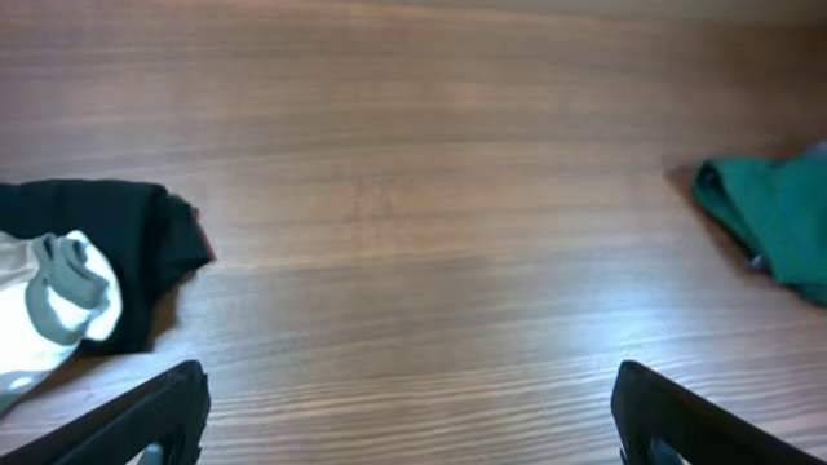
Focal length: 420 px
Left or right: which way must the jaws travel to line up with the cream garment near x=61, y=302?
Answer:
left
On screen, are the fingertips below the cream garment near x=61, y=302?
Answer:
yes
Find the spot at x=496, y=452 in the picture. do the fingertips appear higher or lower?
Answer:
higher
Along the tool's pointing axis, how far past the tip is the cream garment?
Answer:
approx. 8.0 inches
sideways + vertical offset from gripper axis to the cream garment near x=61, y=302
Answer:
11.2 inches left; 4.9 inches down
